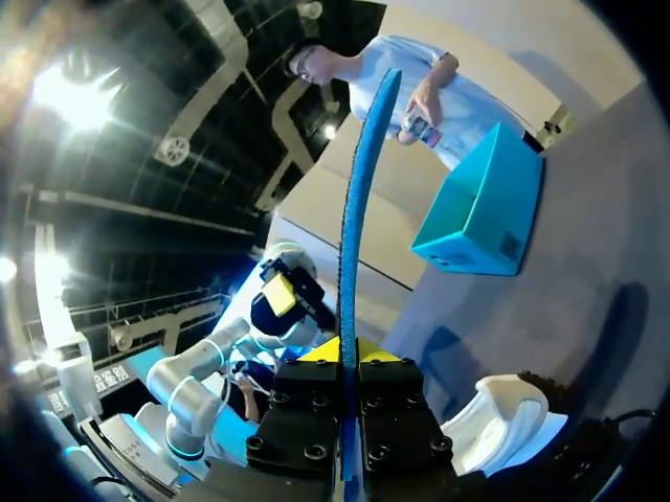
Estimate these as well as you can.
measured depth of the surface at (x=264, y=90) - 300 cm
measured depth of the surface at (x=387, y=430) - 5 cm
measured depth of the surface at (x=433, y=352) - 46 cm
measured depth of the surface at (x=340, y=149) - 206 cm
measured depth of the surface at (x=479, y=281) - 44 cm
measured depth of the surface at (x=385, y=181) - 202 cm
